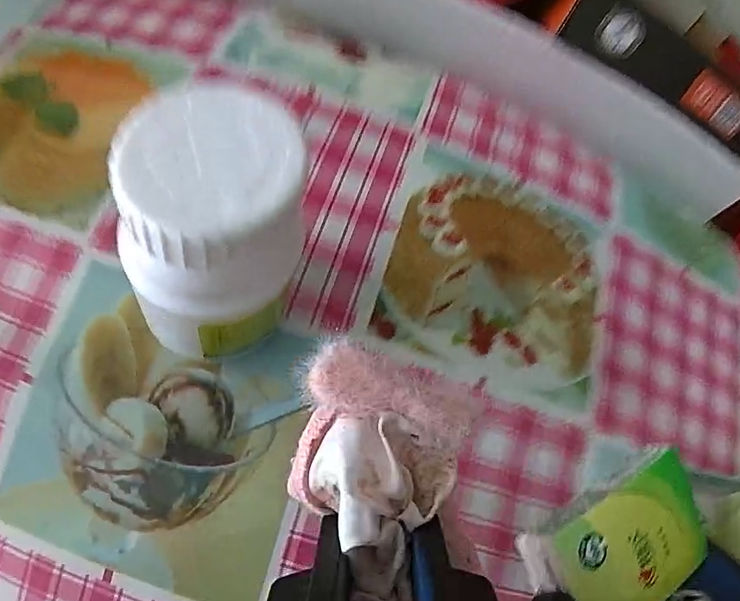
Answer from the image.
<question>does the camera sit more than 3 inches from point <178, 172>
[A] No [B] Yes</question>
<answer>B</answer>
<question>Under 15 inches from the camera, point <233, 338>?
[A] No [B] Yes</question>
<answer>B</answer>
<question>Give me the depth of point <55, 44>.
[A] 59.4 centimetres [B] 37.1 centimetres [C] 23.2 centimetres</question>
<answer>C</answer>
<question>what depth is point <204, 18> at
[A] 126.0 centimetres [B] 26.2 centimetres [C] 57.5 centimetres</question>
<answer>B</answer>
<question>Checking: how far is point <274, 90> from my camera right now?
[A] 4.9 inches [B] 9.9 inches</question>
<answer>B</answer>
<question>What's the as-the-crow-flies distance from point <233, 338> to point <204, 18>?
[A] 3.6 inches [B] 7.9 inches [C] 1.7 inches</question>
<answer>B</answer>
